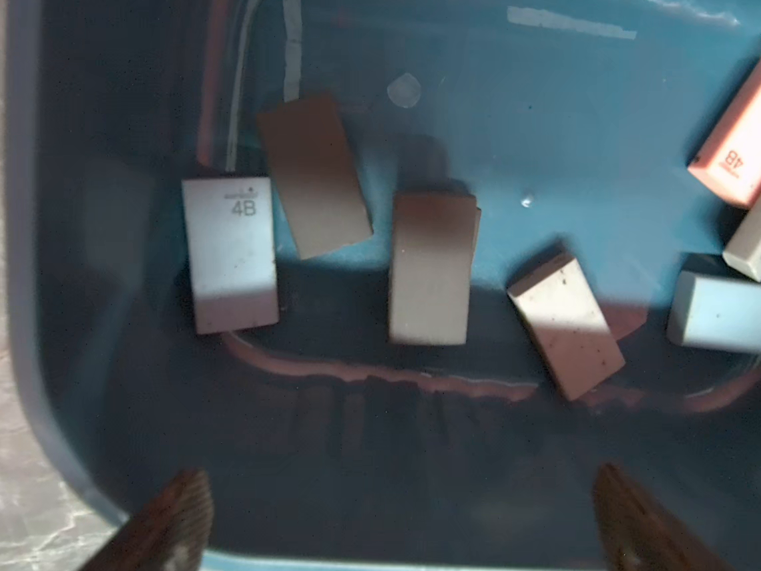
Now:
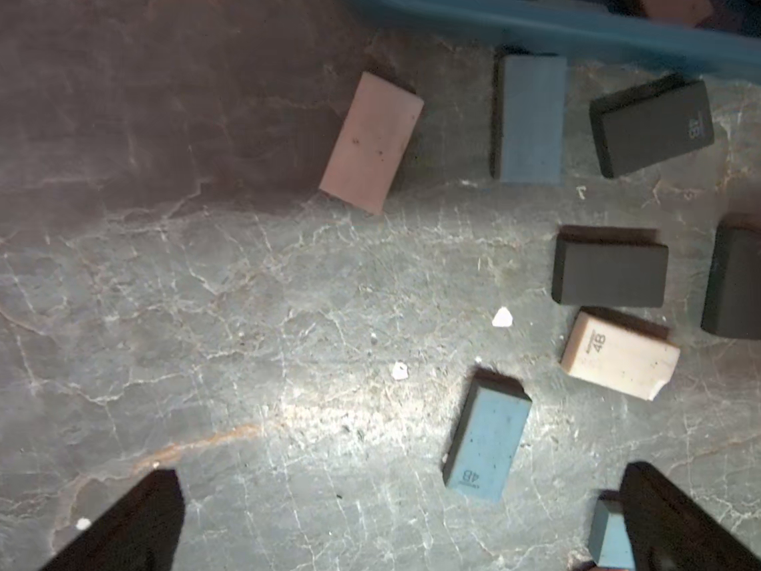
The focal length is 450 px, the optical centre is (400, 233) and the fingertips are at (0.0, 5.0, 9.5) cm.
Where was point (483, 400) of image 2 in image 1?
out of view
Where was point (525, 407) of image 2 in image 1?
out of view
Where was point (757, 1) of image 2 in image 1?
[676, 344]
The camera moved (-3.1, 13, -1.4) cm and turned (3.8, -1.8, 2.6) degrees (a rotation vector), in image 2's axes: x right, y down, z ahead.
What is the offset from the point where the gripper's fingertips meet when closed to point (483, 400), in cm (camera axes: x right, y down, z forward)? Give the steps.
Match in image 1: out of view, so can't triangulate
Estimated depth ≈ 18.6 cm
Right of the camera ≈ 3.4 cm
Down from the camera ≈ 6.5 cm
Offset = (right, down, depth) - fingertips = (3.4, 6.5, 18.6) - (0.0, 5.0, 9.5) = (3.4, 1.5, 9.1) cm
Between the fingers? no
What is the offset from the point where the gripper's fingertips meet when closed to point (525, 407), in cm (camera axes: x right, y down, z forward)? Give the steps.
Match in image 1: out of view, so can't triangulate
Estimated depth ≈ 18.7 cm
Right of the camera ≈ 5.2 cm
Down from the camera ≈ 6.8 cm
Offset = (right, down, depth) - fingertips = (5.2, 6.8, 18.7) - (0.0, 5.0, 9.5) = (5.2, 1.8, 9.2) cm
Between the fingers? no
